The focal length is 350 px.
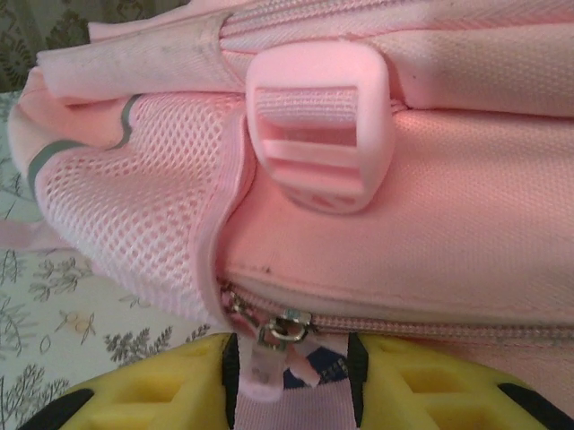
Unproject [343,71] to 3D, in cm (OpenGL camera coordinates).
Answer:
(1.0, 2.8, -6.7)

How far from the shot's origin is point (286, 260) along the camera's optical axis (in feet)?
0.276

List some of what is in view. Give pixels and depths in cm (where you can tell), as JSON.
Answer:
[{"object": "pink buckle", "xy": [318, 134]}, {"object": "pink webbing strap", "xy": [295, 412], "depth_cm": 14.8}]

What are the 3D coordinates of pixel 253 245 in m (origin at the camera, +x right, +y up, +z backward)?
(-0.009, -0.008, -0.087)

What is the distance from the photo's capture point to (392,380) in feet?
0.211

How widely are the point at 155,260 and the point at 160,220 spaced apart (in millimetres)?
10

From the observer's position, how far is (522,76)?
0.064m

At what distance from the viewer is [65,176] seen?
0.117 meters

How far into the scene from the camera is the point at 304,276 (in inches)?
3.22

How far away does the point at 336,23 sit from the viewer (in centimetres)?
7.5

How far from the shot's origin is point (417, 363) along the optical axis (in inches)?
2.80

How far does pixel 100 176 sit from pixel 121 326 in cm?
10.6

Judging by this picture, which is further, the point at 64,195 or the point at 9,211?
the point at 9,211

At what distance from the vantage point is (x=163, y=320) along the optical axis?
0.191 meters

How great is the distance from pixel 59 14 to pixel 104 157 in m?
0.408

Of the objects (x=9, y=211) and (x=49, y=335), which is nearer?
(x=49, y=335)

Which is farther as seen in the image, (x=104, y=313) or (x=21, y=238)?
(x=21, y=238)
